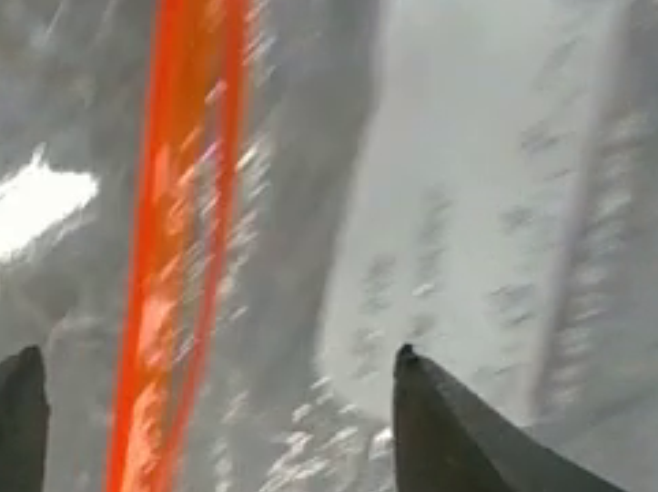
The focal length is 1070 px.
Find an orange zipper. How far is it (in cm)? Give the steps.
Location: (197, 36)
Endpoints: (143, 161), (235, 171)
Span in pixels = √((235 − 143)² + (171 − 161)²) = 93 px
True span ≈ 2.0 cm
Depth = focal length × true span ÷ span in pixels = 1070 × 2.0 ÷ 93 = 23.0 cm
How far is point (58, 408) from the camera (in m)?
0.250
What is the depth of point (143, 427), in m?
0.252
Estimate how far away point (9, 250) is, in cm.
23.5
